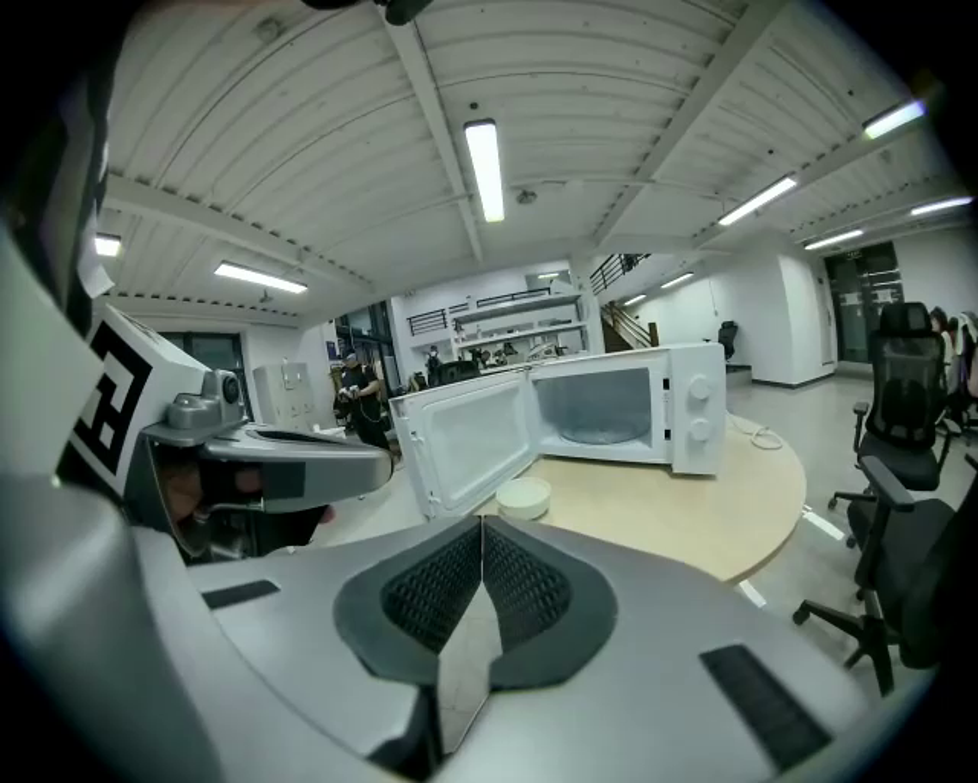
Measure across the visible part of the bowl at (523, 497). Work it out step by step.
Actual span ≈ 9.6 cm
Edges: (495, 499), (549, 499)
Span in pixels = 549 - 495 = 54 px
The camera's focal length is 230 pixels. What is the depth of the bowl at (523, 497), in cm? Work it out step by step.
Distance from the camera = focal length * actual span / span in pixels = 230 * 9.6 / 54 = 40.9 cm
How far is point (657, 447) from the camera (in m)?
0.42
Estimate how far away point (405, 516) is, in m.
1.75
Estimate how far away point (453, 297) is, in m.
5.19
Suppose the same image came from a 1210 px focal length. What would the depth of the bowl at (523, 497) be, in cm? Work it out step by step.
Distance from the camera = focal length * actual span / span in pixels = 1210 * 9.6 / 54 = 215.1 cm
